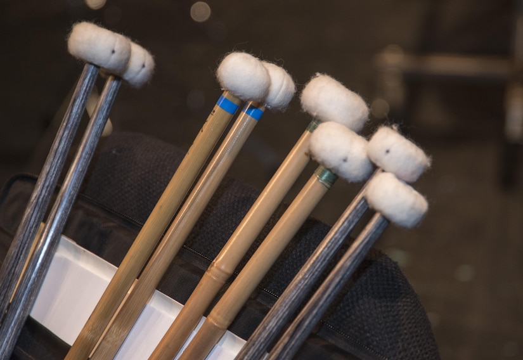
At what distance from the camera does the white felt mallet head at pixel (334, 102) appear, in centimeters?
48.9 cm
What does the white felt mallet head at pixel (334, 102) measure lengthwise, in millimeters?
42 mm
